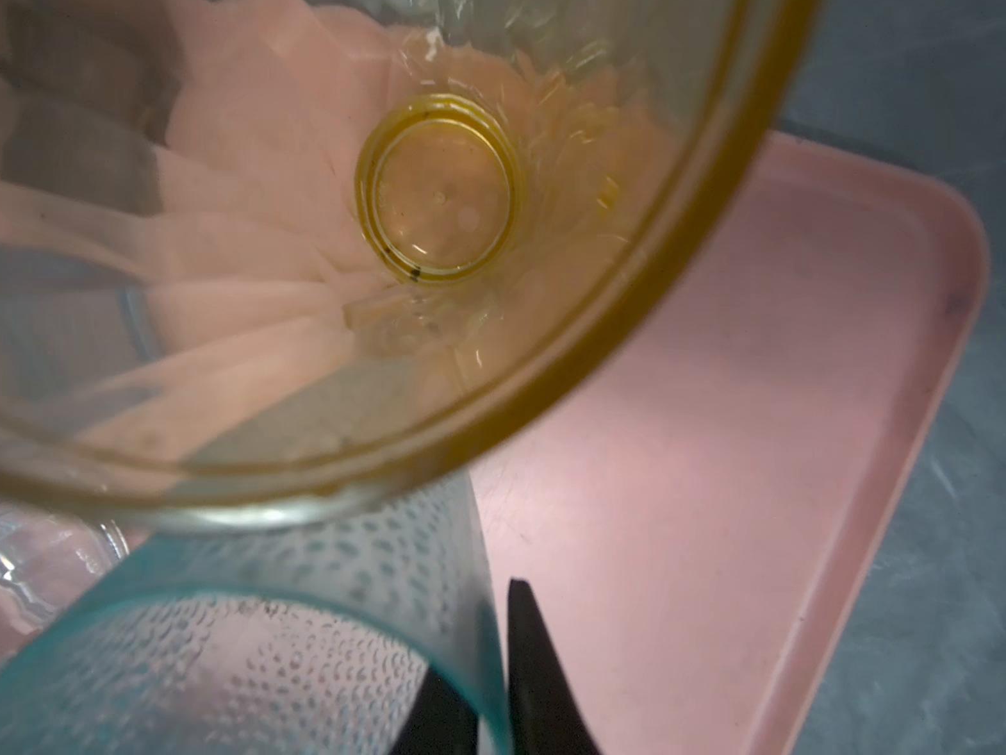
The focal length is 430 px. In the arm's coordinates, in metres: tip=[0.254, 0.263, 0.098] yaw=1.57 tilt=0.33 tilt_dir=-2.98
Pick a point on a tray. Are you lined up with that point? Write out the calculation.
Tray: at (687, 507)
Going straight down, the gripper lands at: (497, 453)
Gap right in the image ~ 0.080 m
Gap up in the image ~ -0.022 m
Image right, in the arm's axes = (cos(yaw), sin(yaw)) = (cos(1.57), sin(1.57)) = (0.001, 1.000)
Image up, in the arm's axes = (-sin(yaw), cos(yaw)) = (-1.000, 0.001)
Move = gap right * image right + gap up * image up = 0.080 * (0.001, 1.000) + (-0.022) * (-1.000, 0.001) = (0.022, 0.080) m
New position = tip + move = (0.254, 0.263) + (0.022, 0.080) = (0.276, 0.343) m
Length of the move = sqrt(0.022**2 + 0.080**2) = 0.083 m
Lined up (within 0.02 m)? 0.083 >= 0.02, so no
